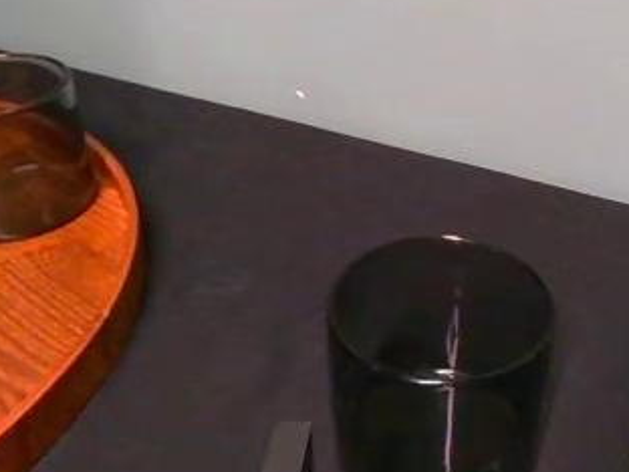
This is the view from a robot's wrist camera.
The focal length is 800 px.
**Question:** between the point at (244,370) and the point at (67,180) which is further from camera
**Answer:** point at (67,180)

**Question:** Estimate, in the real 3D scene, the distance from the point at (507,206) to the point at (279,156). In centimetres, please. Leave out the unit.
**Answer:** 12.9

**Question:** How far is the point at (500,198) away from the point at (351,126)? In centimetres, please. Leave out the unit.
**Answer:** 10.8

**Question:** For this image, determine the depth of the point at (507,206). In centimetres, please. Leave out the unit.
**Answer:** 38.3

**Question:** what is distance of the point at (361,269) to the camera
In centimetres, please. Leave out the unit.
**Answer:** 25.2

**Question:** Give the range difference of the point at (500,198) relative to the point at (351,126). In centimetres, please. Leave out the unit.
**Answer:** -6.8

